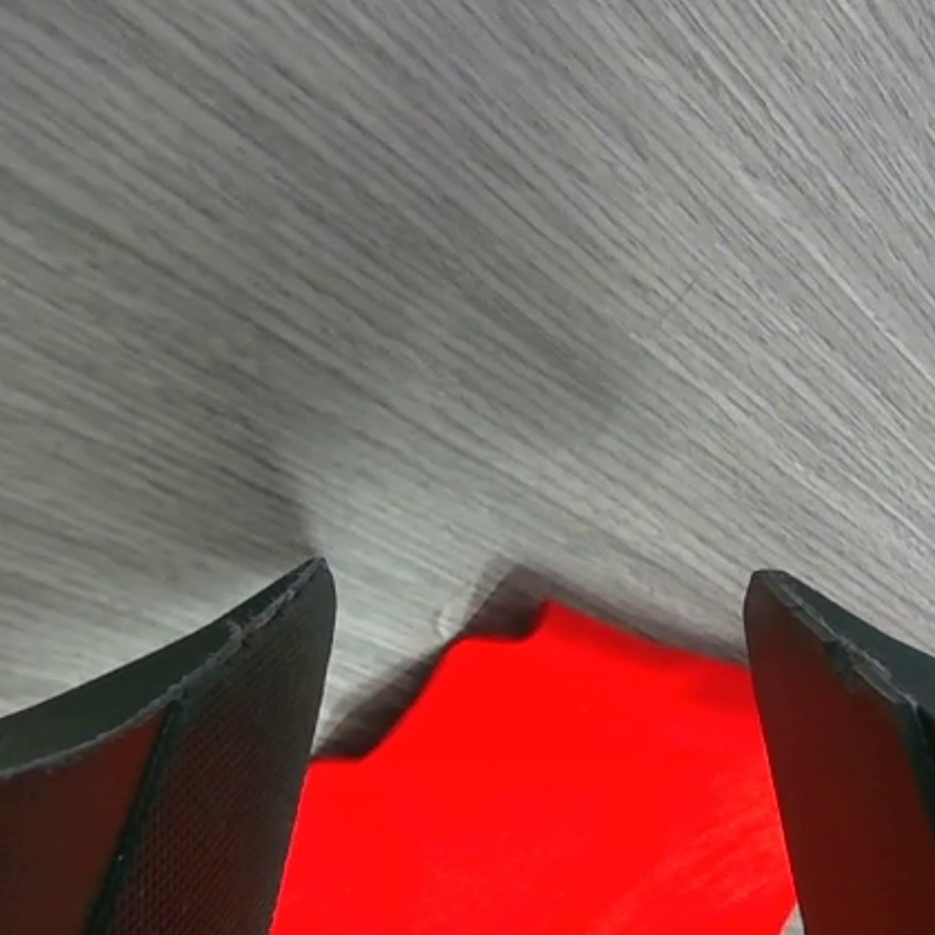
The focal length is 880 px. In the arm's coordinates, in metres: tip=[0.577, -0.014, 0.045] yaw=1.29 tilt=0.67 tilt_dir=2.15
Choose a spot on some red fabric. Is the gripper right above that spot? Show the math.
Red fabric: at (560, 831)
Going straight down, the gripper lands at: (488, 522)
Error right in the picture ~ 0.016 m
Error up in the picture ~ -0.085 m
Picture right, in the arm's axes = (cos(yaw), sin(yaw)) = (cos(1.29), sin(1.29)) = (0.277, 0.961)
Picture up, in the arm's axes = (-sin(yaw), cos(yaw)) = (-0.961, 0.277)
Move = error right * picture right + error up * picture up = 0.016 * (0.277, 0.961) + (-0.085) * (-0.961, 0.277) = (0.086, -0.008) m
New position = tip + move = (0.577, -0.014) + (0.086, -0.008) = (0.663, -0.022) m
Distance to move = sqrt(0.086**2 + (-0.008)**2) = 0.086 m
Lined up (within 0.02 m)? 0.086 >= 0.02, so no
